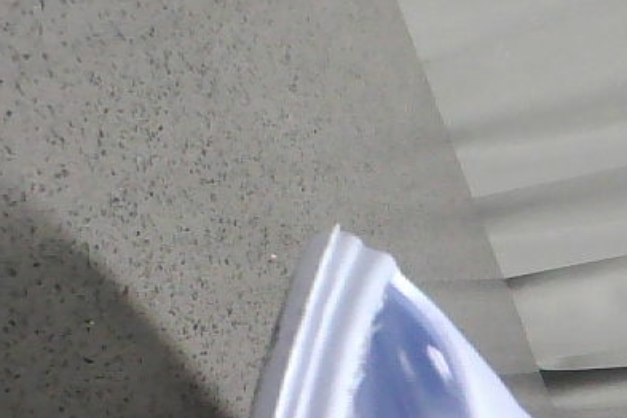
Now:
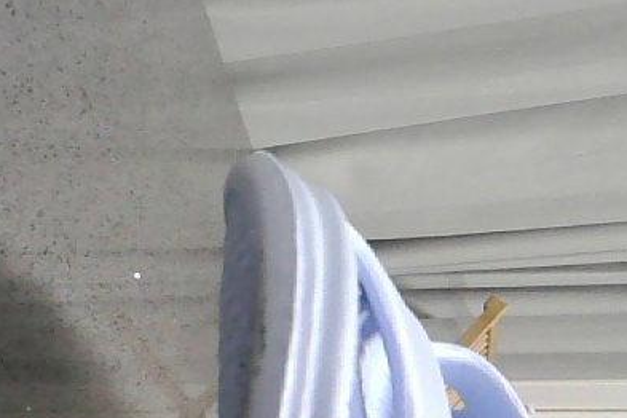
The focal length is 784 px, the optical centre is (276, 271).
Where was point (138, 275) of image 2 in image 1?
hidden
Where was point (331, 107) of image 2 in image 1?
[587, 233]
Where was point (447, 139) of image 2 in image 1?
out of view
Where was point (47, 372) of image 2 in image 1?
out of view
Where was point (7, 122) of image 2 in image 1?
hidden
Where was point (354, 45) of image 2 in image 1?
[611, 171]
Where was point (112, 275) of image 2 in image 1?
hidden
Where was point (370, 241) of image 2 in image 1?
out of view
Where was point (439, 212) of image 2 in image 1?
out of view
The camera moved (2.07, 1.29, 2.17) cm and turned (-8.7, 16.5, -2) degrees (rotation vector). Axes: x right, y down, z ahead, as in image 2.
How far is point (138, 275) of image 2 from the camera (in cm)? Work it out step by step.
In image 1: hidden, so can't triangulate
Depth by eye ~ 48.2 cm
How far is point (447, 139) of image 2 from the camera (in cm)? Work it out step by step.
In image 1: out of view, so can't triangulate
Depth by eye ~ 82.3 cm
